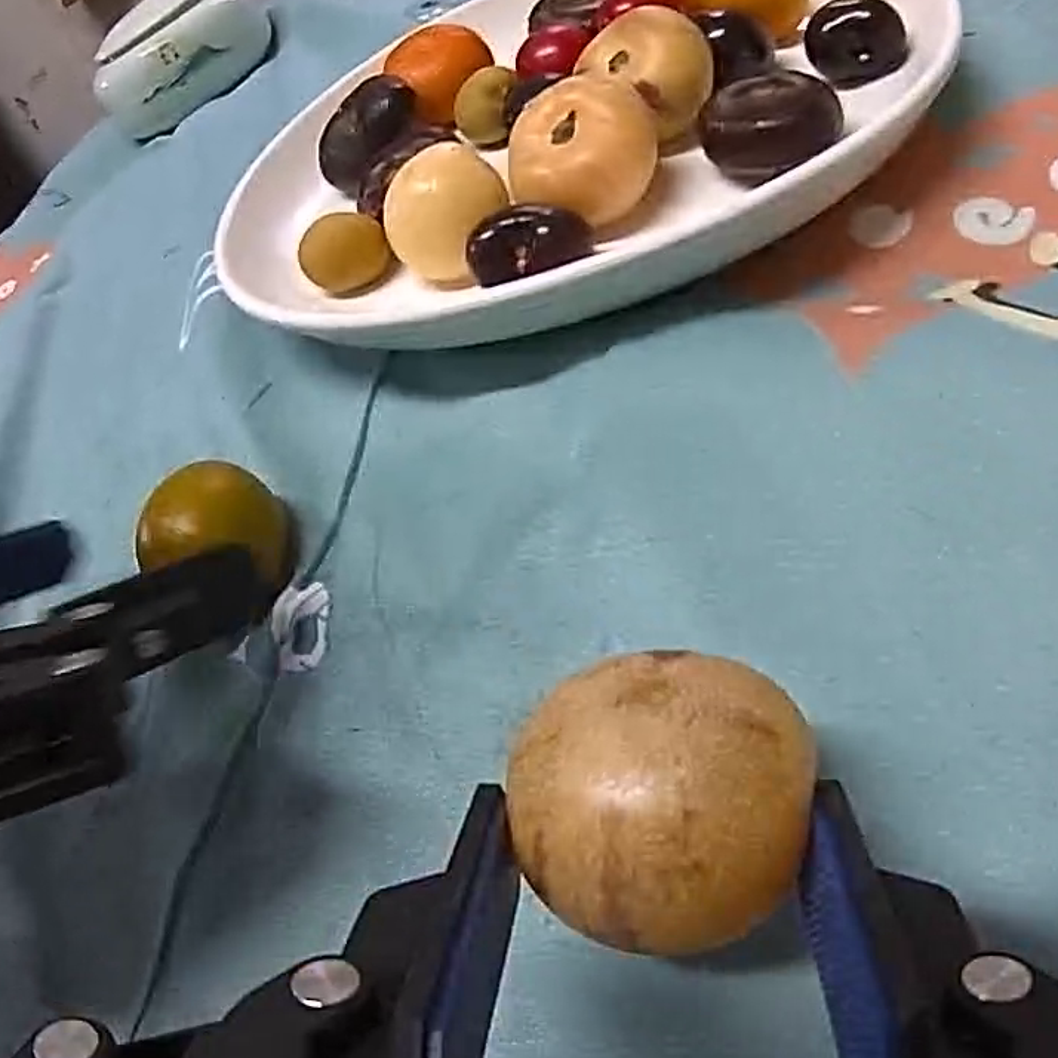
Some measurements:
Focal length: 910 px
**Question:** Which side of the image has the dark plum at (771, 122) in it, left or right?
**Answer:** right

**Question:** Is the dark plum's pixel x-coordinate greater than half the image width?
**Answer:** yes

